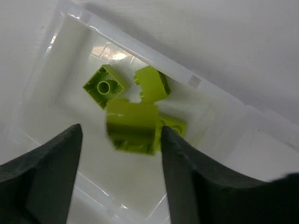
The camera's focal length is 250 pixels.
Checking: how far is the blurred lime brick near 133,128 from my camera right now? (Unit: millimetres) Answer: Approximately 170 mm.
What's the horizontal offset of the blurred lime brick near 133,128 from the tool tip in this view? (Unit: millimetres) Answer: 9 mm right.
